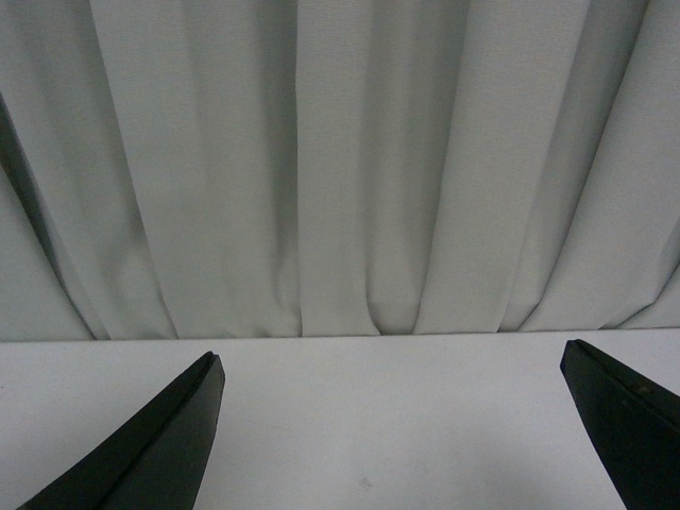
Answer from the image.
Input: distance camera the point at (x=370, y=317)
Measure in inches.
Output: 18.4
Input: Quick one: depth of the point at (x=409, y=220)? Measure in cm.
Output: 39.4
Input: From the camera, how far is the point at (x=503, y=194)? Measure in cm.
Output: 35.6
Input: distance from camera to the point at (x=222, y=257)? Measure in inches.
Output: 16.0
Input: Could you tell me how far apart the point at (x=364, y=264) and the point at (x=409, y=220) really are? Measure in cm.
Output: 6.1
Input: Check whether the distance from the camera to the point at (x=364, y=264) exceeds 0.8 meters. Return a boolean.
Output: False
